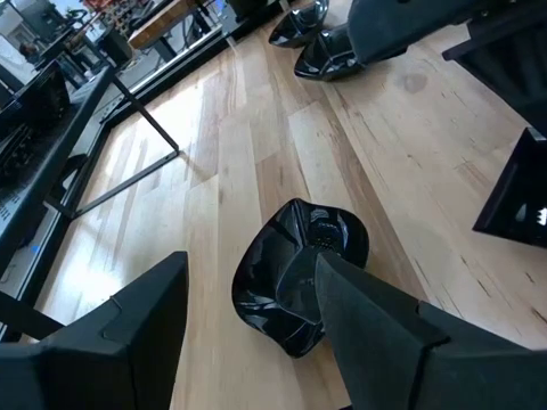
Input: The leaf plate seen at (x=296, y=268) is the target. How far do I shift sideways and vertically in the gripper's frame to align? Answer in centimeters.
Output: 3.7 centimeters to the right / 6.4 centimeters down
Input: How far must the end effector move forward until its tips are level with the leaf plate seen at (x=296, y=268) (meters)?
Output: 0.118 meters
